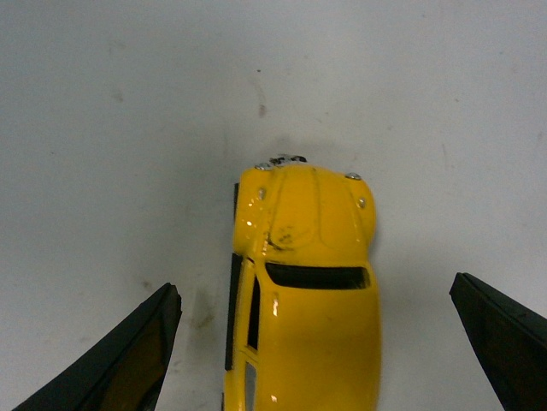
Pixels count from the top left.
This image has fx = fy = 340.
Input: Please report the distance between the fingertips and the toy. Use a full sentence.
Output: Right now, the toy is 0.9 centimeters from the gripper tips.
